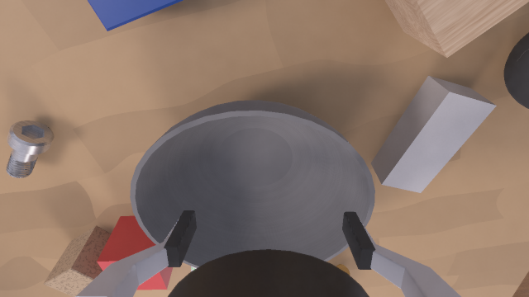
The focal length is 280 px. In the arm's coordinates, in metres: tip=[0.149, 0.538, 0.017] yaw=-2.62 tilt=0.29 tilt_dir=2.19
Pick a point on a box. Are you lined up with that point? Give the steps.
Box: pixel (78, 262)
Going straight down, the gripper lands at: (266, 146)
Gap right in the image ≈ -0.169 m
Gap up in the image ≈ -0.101 m
Image right, in the arm's axes = (cos(yaw), sin(yaw)) = (cos(-2.62), sin(-2.62)) = (-0.867, -0.498)
Image up, in the arm's axes = (-sin(yaw), cos(yaw)) = (0.498, -0.867)
Move = gap right × image right + gap up × image up = -0.169 × (-0.867, -0.498) + (-0.101) × (0.498, -0.867) = (0.096, 0.172) m
Goal = tip + move = (0.149, 0.538) + (0.096, 0.172) = (0.245, 0.710) m
Length of the move = √(0.096² + 0.172²) = 0.197 m
Lined up (within 0.02 m)? 0.197 ≥ 0.02, so no
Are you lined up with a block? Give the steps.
Block: pixel (429, 134)
Going straight down, the gripper lands at: (266, 146)
Gap right in the image ≈ 0.108 m
Gap up in the image ≈ 0.026 m
Image right, in the arm's axes = (cos(yaw), sin(yaw)) = (cos(-2.62), sin(-2.62)) = (-0.867, -0.498)
Image up, in the arm's axes = (-sin(yaw), cos(yaw)) = (0.498, -0.867)
Move = gap right × image right + gap up × image up = 0.108 × (-0.867, -0.498) + 0.026 × (0.498, -0.867) = (-0.081, -0.076) m
Goal = tip + move = (0.149, 0.538) + (-0.081, -0.076) = (0.068, 0.462) m
Length of the move = √((-0.081)² + (-0.076)²) = 0.111 m
Lined up (within 0.02 m)? 0.111 ≥ 0.02, so no
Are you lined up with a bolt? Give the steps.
Bolt: pixel (26, 146)
Going straight down, the gripper lands at: (266, 146)
Gap right in the image ≈ -0.165 m
Gap up in the image ≈ 0.016 m
Image right, in the arm's axes = (cos(yaw), sin(yaw)) = (cos(-2.62), sin(-2.62)) = (-0.867, -0.498)
Image up, in the arm's axes = (-sin(yaw), cos(yaw)) = (0.498, -0.867)
Move = gap right × image right + gap up × image up = -0.165 × (-0.867, -0.498) + 0.016 × (0.498, -0.867) = (0.151, 0.068) m
Goal = tip + move = (0.149, 0.538) + (0.151, 0.068) = (0.300, 0.606) m
Length of the move = √(0.151² + 0.068²) = 0.166 m
Lined up (within 0.02 m)? 0.166 ≥ 0.02, so no
